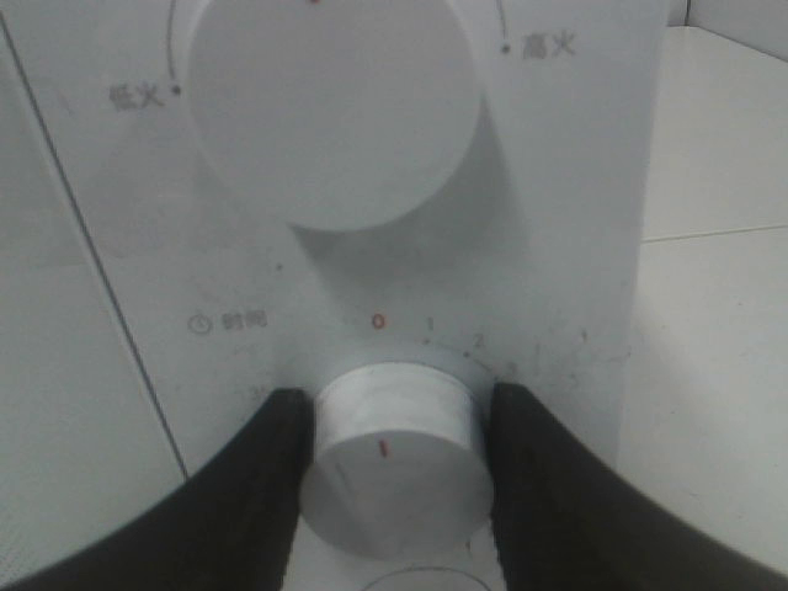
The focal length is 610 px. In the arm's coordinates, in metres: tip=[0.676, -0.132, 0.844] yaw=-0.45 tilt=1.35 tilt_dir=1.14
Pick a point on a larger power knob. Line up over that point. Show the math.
Larger power knob: at (331, 112)
Where the gripper would land: (394, 431)
Offset right in the image: about -0.003 m
Offset up in the image: about -0.008 m (measured in the arm's xy plane; from this camera angle, the point appears above the landing spot)
Image right, in the arm's axes = (cos(yaw), sin(yaw)) = (cos(-0.45), sin(-0.45)) = (0.900, -0.435)
Image up, in the arm's axes = (-sin(yaw), cos(yaw)) = (0.435, 0.900)
Move = offset right * image right + offset up * image up = -0.003 * (0.900, -0.435) + (-0.008) * (0.435, 0.900) = (-0.006, -0.006) m
Goal = tip + move = (0.676, -0.132) + (-0.006, -0.006) = (0.670, -0.138) m
Length of the move = sqrt((-0.006)^2 + (-0.006)^2) = 0.008 m
Lined up to begin with (within 0.02 m)? 0.008 < 0.02, so yes
